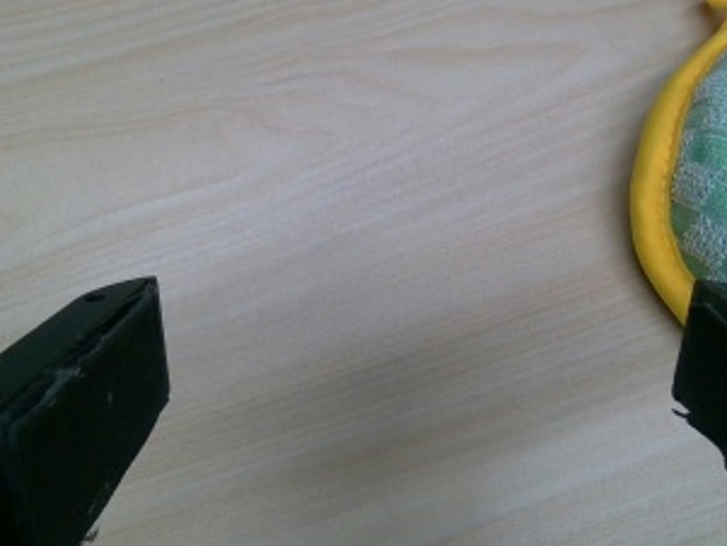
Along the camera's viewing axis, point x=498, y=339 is 6.3 inches out.
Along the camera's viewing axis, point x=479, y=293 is 6.4 inches out.
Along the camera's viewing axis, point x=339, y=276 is 6.6 inches out.
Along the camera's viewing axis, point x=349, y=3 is 7.6 inches out.
